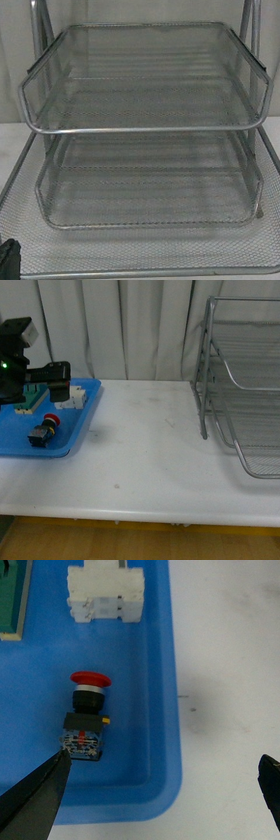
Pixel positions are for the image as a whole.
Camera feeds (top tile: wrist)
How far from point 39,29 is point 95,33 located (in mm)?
138

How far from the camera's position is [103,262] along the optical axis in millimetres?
317

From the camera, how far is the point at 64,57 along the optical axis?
0.667 m

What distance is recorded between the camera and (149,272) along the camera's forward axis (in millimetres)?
291

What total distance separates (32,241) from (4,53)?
1.392ft

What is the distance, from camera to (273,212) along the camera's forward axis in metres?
0.342

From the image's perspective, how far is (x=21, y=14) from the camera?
62.0 centimetres

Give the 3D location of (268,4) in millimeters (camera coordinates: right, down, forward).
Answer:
(208, -221, 637)

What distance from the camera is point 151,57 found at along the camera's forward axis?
67.9 centimetres

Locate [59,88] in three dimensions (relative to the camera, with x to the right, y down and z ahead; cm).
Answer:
(-11.3, -7.2, 53.7)

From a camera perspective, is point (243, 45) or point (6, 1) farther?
point (6, 1)

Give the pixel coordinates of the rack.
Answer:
(149, 111)

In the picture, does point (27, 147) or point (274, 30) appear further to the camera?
point (274, 30)

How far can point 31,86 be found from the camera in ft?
1.501

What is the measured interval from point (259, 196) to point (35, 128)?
0.698 feet

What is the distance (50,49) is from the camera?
471 millimetres

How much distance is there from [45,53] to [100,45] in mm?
216

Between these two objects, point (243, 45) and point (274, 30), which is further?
point (274, 30)
